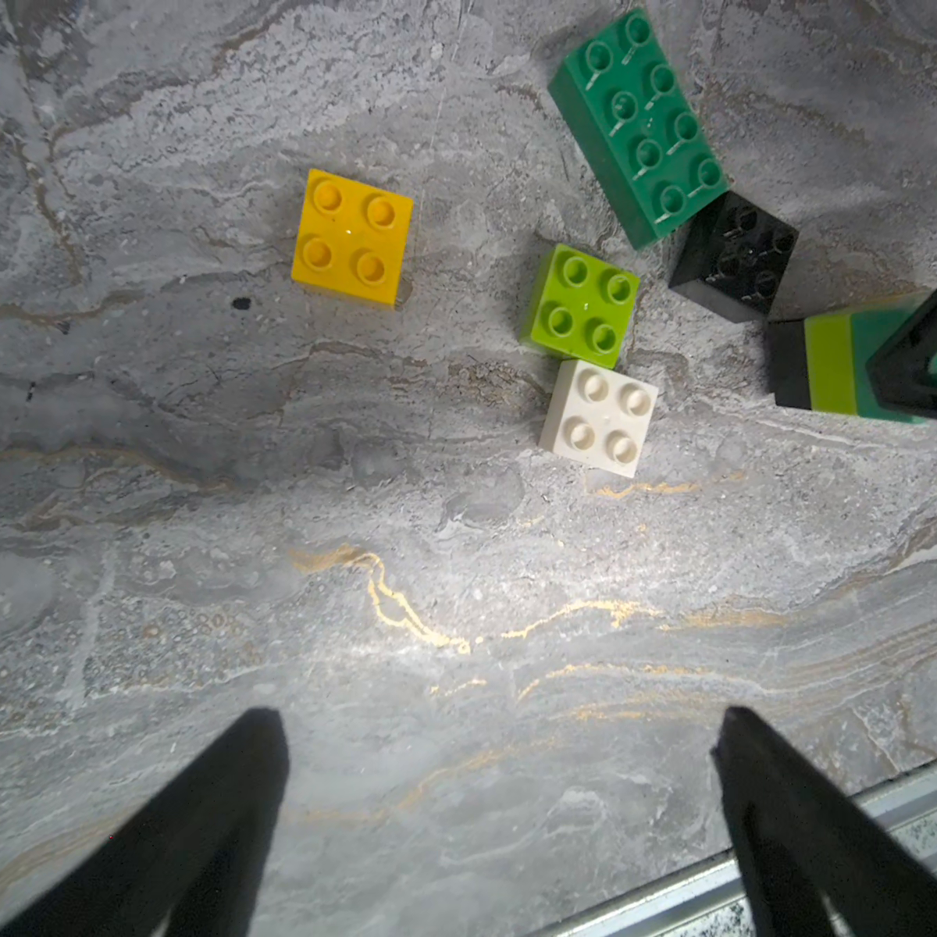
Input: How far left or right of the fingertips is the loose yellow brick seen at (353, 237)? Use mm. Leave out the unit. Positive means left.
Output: 46
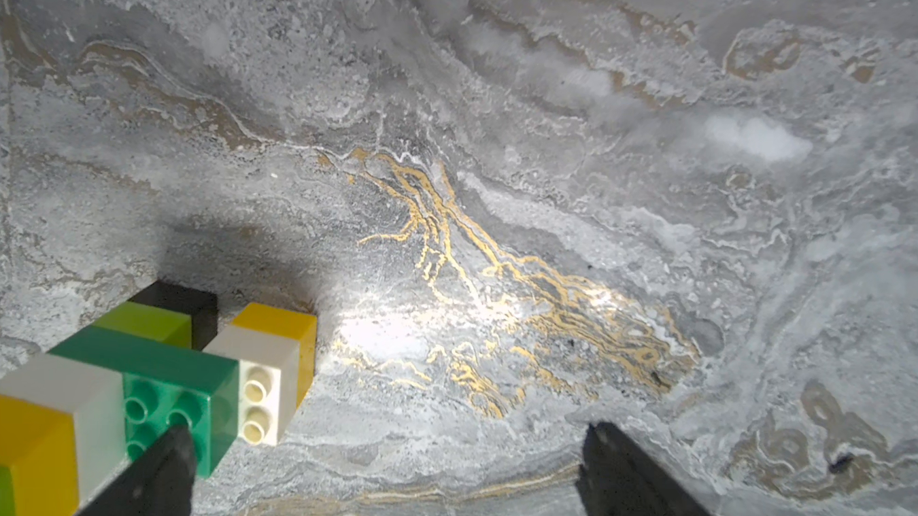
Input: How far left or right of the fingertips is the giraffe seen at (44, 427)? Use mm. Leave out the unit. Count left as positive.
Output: 105
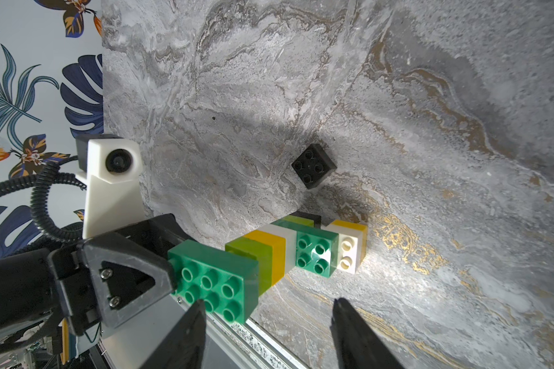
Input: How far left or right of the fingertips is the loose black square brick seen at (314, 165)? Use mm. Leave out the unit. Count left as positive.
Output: -40
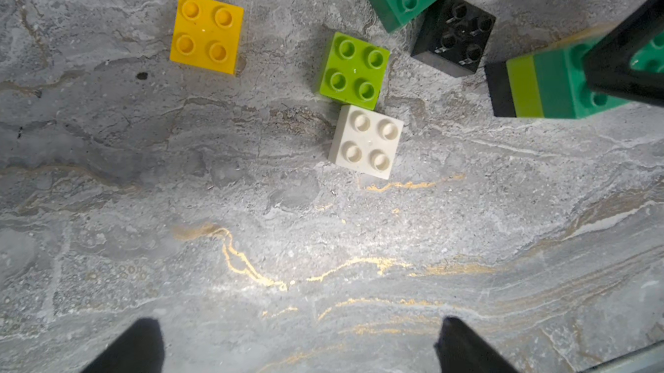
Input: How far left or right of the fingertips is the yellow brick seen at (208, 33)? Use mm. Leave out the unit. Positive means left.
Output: 46
